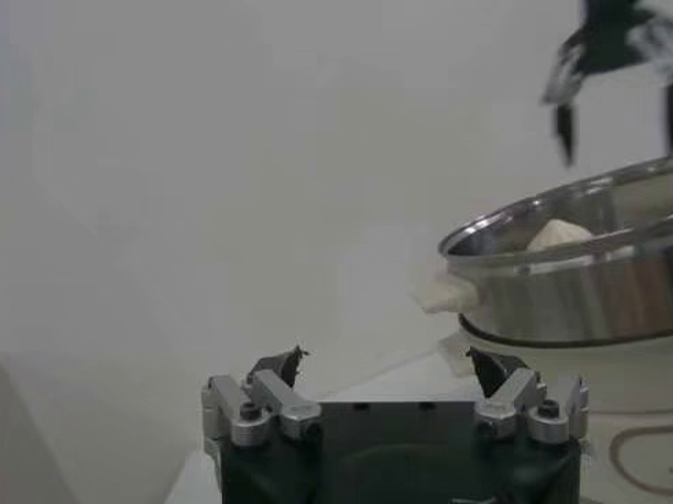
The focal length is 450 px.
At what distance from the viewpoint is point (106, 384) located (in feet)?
2.216

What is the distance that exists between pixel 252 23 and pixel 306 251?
1.095 ft

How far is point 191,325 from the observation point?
68.4 cm

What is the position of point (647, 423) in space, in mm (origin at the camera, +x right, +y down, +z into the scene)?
(190, 105, 262)

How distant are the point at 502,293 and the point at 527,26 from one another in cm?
60.0

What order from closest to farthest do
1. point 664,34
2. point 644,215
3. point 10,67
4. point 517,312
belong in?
point 517,312
point 664,34
point 644,215
point 10,67

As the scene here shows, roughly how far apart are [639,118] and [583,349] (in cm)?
69.3

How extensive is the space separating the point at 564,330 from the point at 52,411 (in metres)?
0.702

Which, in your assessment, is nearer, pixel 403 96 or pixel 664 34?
pixel 664 34

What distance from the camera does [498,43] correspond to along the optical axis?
2.313 feet

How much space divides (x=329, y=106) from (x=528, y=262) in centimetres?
47.2

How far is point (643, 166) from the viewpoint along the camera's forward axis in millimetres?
456

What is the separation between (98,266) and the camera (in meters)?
0.652

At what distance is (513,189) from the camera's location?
29.14 inches

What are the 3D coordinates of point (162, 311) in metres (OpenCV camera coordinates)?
(-0.254, 0.087, 0.674)

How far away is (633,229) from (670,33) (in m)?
0.243

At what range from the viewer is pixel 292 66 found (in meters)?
0.659

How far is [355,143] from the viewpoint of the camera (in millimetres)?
688

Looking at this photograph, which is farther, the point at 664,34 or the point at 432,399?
the point at 432,399

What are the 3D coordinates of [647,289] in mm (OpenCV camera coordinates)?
(176, 21, 243)

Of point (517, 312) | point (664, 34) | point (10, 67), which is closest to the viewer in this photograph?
point (517, 312)

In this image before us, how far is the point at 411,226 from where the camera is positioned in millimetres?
718

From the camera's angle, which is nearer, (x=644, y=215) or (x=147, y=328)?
(x=644, y=215)
